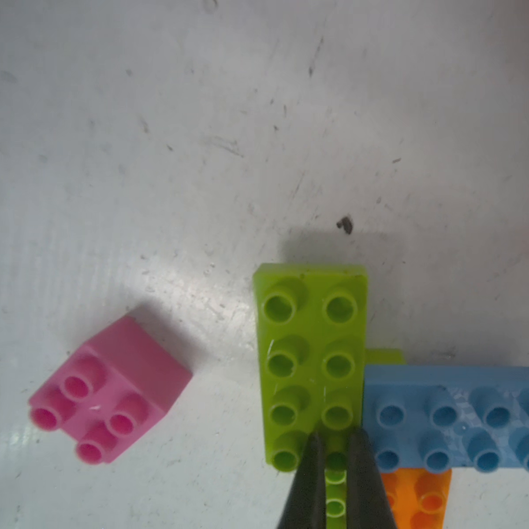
Move the end effector until it points at the blue brick at <465, 417> — how far in each direction, sideways and vertical?
A: right by 1.7 inches, up by 0.4 inches
B: left by 1.7 inches, up by 0.4 inches
Answer: A
Range to the lime brick at <310, 361>?
A: 12.3 inches
B: 3.2 inches
C: 6.3 inches
Answer: B
wrist camera vertical offset from the gripper's centerline to the lime brick at <310, 361>
A: up by 1.2 inches
B: down by 1.2 inches
Answer: A
